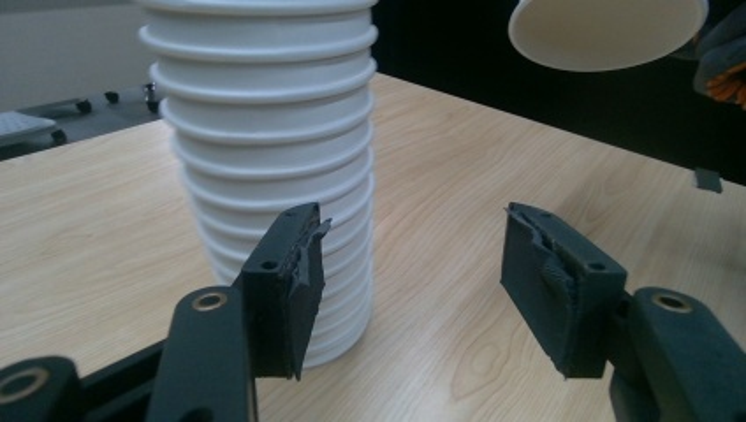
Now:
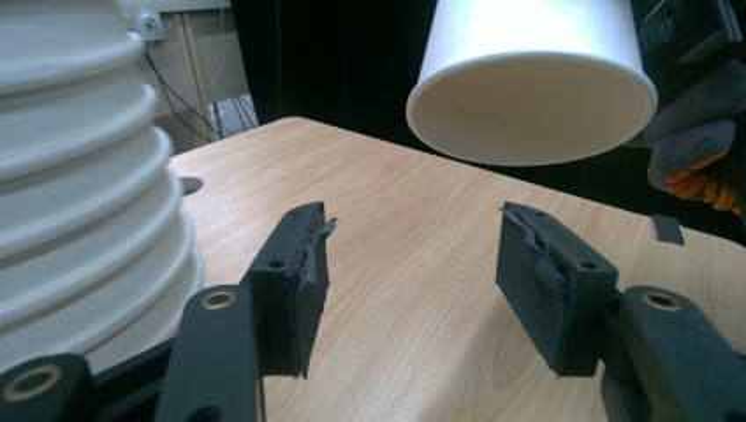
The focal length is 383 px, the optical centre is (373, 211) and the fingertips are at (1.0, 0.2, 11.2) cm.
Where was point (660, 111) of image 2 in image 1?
[713, 25]
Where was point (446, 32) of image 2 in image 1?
out of view
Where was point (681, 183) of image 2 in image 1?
[719, 87]
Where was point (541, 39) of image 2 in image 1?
out of view
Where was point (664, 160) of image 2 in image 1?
[708, 67]
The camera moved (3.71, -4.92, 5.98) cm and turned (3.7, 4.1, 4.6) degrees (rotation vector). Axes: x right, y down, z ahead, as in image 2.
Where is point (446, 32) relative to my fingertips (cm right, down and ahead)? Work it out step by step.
Same point in image 1: out of view, so can't triangulate
Estimated depth ≈ 14.1 cm
Right of the camera = (x - centre x) * depth / focal length = (446 - 373) * 14.1 / 383 = 2.7 cm
Down from the camera = (y - centre y) * depth / focal length = (32 - 211) * 14.1 / 383 = -6.6 cm
Offset = (right, down, depth) - fingertips = (2.7, -6.6, 14.1) - (1.0, 0.2, 11.2) = (1.7, -6.8, 2.9) cm
Would closing now pinch that exact spot? no
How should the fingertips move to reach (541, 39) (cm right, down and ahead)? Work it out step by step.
Same point in image 1: out of view, so can't triangulate
Estimated depth ≈ 11.8 cm
Right of the camera = (x - centre x) * depth / focal length = (541 - 373) * 11.8 / 383 = 5.2 cm
Down from the camera = (y - centre y) * depth / focal length = (39 - 211) * 11.8 / 383 = -5.3 cm
Offset = (right, down, depth) - fingertips = (5.2, -5.3, 11.8) - (1.0, 0.2, 11.2) = (4.2, -5.5, 0.6) cm
Would closing now pinch that exact spot? no
